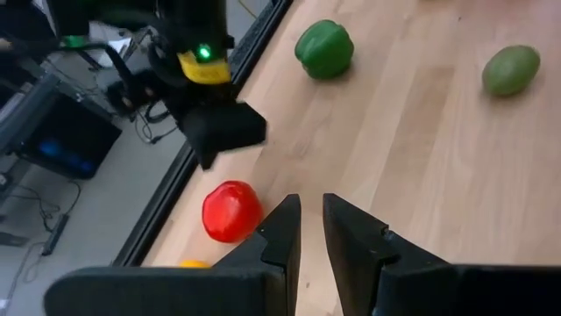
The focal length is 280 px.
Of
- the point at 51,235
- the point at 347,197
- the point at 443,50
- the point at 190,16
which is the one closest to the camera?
the point at 190,16

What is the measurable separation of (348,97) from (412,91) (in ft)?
0.293

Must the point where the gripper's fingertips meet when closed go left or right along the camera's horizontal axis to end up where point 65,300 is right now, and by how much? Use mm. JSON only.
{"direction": "left", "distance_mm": 39}

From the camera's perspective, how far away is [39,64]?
201.8 cm

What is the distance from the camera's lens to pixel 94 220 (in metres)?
1.892

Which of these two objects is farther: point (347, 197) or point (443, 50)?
point (443, 50)

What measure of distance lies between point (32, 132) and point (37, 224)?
2.558 ft

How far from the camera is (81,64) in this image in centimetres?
270.0

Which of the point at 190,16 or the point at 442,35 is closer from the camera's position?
the point at 190,16

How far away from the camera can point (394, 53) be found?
43.8 centimetres

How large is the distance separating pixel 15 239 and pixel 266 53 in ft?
8.572

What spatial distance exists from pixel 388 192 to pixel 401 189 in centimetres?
1.5

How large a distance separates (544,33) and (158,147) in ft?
6.634

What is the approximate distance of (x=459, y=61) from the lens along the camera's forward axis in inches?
15.10

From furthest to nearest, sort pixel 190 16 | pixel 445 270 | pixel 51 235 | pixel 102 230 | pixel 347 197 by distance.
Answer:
pixel 51 235, pixel 102 230, pixel 347 197, pixel 190 16, pixel 445 270

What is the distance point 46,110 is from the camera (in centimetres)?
189.1

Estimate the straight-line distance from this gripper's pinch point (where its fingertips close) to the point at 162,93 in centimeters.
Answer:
19.1

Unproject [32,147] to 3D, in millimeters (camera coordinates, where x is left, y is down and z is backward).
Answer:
(1644, -91, -1848)

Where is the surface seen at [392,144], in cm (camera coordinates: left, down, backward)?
(-14.2, -2.1, -36.7)

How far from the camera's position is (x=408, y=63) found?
1.365 feet

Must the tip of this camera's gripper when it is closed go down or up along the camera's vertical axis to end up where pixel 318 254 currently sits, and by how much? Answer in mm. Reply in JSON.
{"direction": "down", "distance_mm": 92}

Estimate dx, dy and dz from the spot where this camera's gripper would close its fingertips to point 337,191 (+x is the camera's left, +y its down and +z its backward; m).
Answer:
(-0.061, 0.021, -0.257)

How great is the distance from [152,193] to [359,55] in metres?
1.664

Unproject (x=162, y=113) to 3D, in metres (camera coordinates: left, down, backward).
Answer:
(0.914, -0.359, -2.157)

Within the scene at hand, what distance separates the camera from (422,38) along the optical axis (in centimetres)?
42.9

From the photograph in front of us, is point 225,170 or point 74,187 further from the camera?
point 74,187

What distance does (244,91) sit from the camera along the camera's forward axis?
1.771ft
